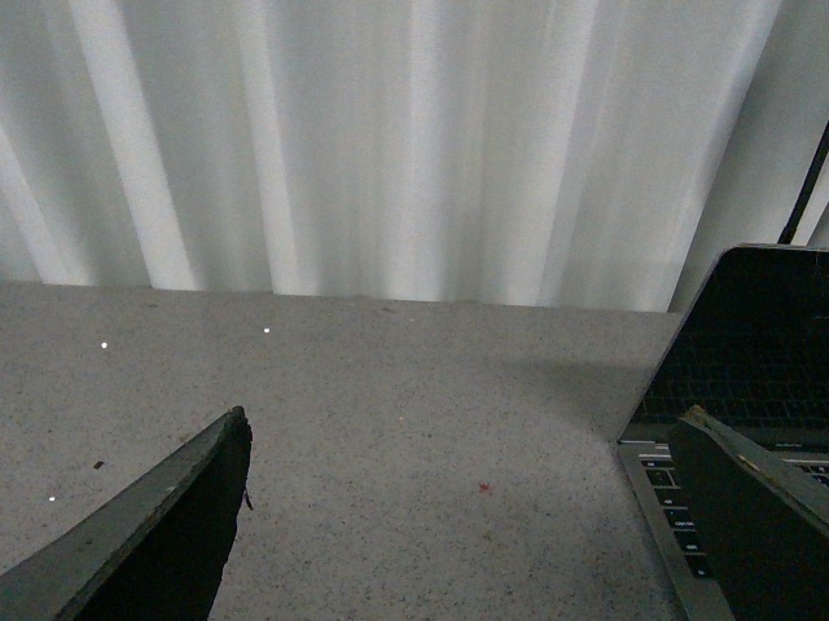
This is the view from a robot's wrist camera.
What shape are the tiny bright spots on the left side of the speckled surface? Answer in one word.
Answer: Round
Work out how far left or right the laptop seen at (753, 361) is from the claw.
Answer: Right by 23.3 centimetres.
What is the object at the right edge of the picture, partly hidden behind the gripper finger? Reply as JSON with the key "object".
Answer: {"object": "laptop"}
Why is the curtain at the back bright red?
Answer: The curtain isn't red; it's white or pale grey.
